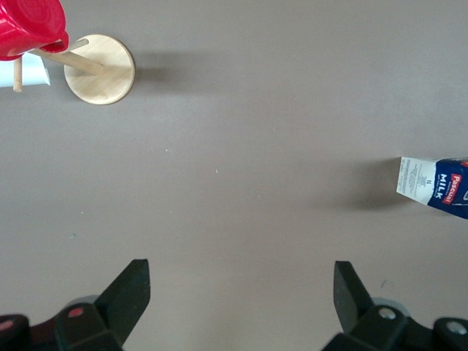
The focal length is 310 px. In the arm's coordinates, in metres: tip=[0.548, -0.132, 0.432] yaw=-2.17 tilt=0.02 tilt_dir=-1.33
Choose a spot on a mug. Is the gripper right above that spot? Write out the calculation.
Mug: pixel (33, 22)
Where the gripper would land: (252, 177)
Error right in the image ~ -0.201 m
Error up in the image ~ 0.187 m
Image right, in the arm's axes = (cos(yaw), sin(yaw)) = (cos(-2.17), sin(-2.17)) = (-0.564, -0.826)
Image up, in the arm's axes = (-sin(yaw), cos(yaw)) = (0.826, -0.564)
Move = error right * image right + error up * image up = -0.201 * (-0.564, -0.826) + 0.187 * (0.826, -0.564) = (0.268, 0.061) m
Target = tip + move = (0.548, -0.132) + (0.268, 0.061) = (0.816, -0.071) m
Distance to move = sqrt(0.268**2 + 0.061**2) = 0.275 m
Lined up (within 0.02 m)? 0.275 >= 0.02, so no
